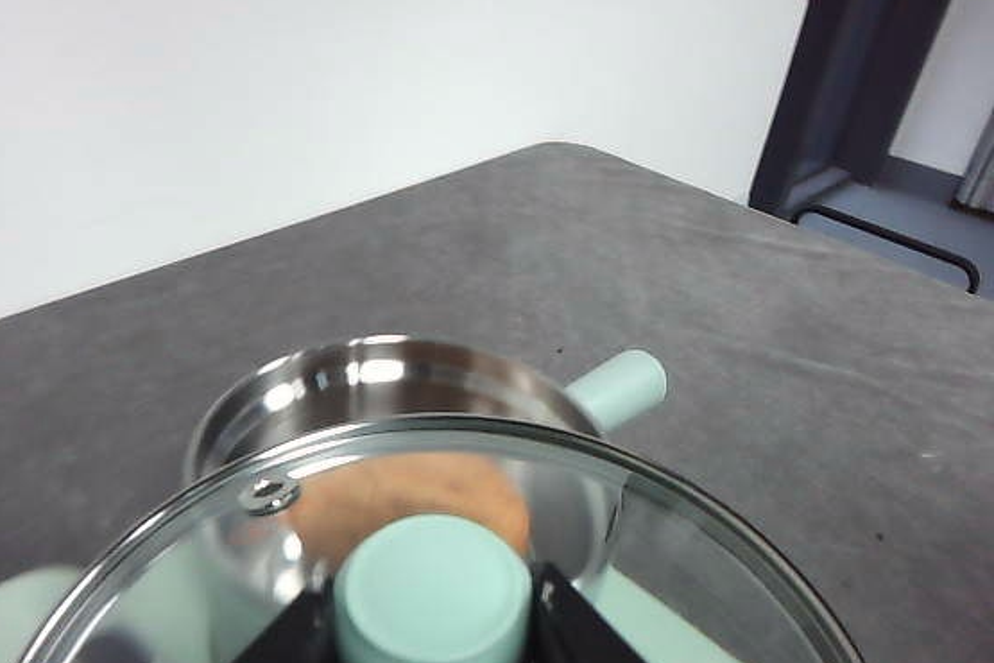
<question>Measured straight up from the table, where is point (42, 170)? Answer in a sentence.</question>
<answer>Measured up from the table, point (42, 170) is at 0.097 m.</answer>
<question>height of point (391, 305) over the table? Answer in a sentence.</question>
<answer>Relative to the table, the height of point (391, 305) is 0.000 m.</answer>
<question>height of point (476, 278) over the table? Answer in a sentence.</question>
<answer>Relative to the table, the height of point (476, 278) is 0.000 m.</answer>
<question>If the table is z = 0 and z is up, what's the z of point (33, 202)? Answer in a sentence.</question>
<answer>Measured up from the table, point (33, 202) is at 0.077 m.</answer>
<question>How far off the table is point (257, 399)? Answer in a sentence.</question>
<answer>Point (257, 399) is 0.133 m above the table.</answer>
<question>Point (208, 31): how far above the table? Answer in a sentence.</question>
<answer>Relative to the table, the height of point (208, 31) is 0.170 m.</answer>
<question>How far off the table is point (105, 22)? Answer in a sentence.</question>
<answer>Measured up from the table, point (105, 22) is at 0.185 m.</answer>
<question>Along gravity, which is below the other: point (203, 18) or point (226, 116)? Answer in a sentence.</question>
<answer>The one that's lower is point (226, 116).</answer>
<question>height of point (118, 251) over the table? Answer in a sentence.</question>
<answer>Point (118, 251) is 0.022 m above the table.</answer>
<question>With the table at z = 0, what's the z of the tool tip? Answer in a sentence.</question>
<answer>The fingertips are 0.240 m off the table.</answer>
